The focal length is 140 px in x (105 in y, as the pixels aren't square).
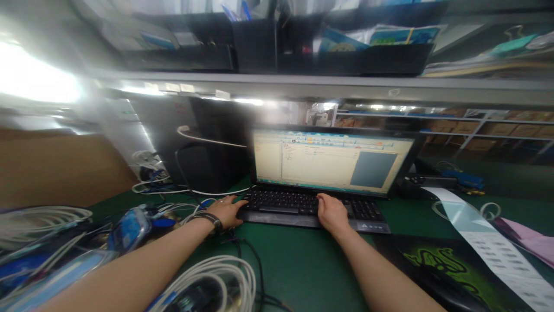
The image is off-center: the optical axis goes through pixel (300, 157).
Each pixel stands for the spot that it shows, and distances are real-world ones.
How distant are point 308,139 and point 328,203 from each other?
0.735 ft

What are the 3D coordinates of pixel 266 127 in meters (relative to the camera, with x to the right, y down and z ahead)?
(-0.091, -0.107, 0.370)

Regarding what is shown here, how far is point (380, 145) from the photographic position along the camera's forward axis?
344 millimetres

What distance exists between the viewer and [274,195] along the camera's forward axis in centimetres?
46.3

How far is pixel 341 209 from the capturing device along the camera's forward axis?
338mm

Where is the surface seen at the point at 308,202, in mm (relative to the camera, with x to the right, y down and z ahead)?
(28, 190, 434)

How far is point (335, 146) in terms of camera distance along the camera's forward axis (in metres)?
0.36

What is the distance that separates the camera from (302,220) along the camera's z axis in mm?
383

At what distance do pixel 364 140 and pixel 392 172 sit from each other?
145 millimetres

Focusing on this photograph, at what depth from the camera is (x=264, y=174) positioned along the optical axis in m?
0.45

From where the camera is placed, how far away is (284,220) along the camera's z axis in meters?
0.38

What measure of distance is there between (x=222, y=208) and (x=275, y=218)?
147 mm

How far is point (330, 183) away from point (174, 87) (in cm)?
53.1

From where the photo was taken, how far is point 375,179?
635 mm

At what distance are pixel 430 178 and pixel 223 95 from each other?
72.6 cm

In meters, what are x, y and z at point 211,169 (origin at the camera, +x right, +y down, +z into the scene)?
(-0.288, 0.053, 0.447)

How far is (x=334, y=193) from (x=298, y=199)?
12.4cm

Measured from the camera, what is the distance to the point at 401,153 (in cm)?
34.6

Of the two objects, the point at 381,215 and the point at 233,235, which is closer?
the point at 233,235
